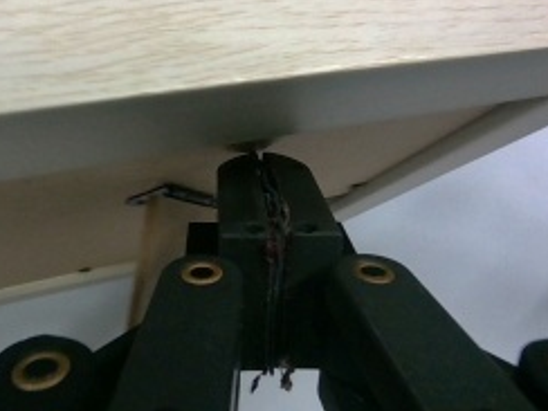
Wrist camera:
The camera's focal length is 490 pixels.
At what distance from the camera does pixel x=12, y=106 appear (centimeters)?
5.8 centimeters
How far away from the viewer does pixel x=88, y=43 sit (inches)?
2.5 inches
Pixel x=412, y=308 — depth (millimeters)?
67 millimeters
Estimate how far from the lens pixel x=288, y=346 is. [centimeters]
8.6 centimeters
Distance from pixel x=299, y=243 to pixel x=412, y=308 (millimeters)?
21 millimeters
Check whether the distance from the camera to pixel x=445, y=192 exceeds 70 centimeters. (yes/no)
no
